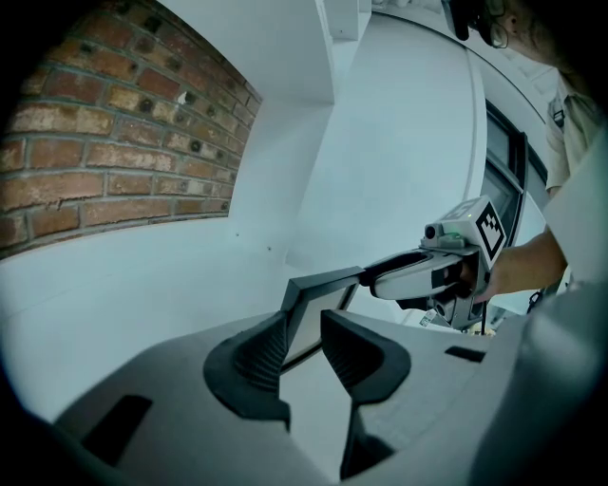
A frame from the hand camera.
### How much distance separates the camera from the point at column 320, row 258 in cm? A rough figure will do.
44 centimeters.

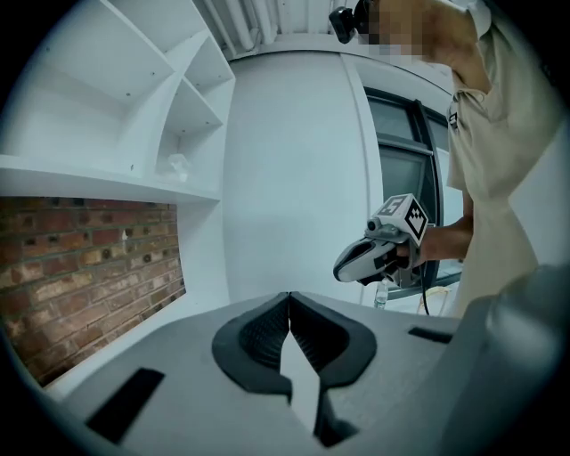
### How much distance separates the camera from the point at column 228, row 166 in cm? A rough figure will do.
80 centimeters.

